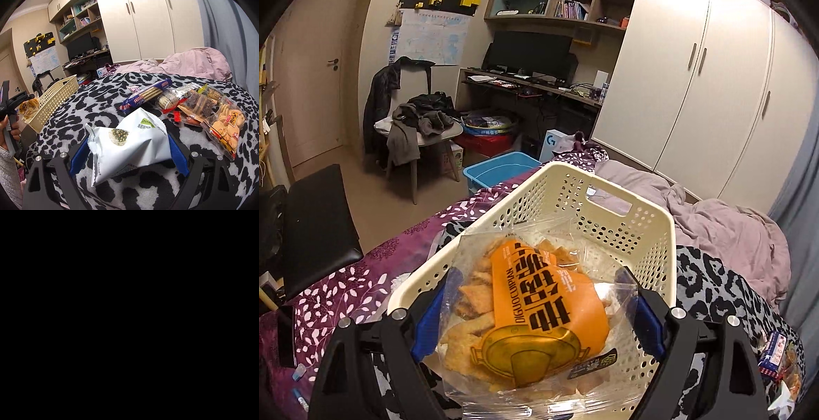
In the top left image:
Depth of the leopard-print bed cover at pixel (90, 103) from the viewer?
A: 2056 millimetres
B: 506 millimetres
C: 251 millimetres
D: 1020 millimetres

C

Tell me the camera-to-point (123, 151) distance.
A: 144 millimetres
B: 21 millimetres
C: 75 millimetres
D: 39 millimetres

C

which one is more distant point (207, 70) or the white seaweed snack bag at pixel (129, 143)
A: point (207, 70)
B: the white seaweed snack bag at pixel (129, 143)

A

